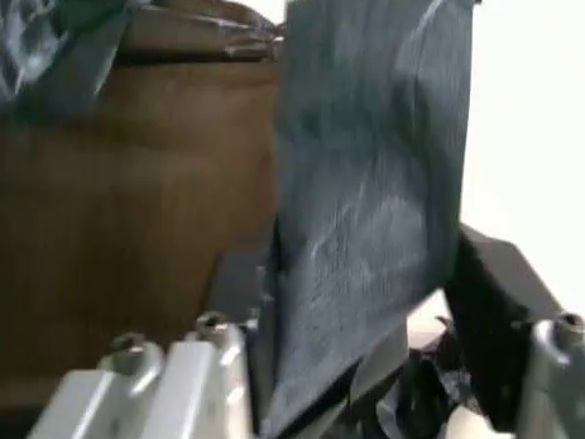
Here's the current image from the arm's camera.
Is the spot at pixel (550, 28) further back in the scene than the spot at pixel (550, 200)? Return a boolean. true
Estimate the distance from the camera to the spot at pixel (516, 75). 52.8 centimeters
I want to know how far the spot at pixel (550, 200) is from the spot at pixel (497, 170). 6.3 centimeters
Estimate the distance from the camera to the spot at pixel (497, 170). 48.5 centimeters
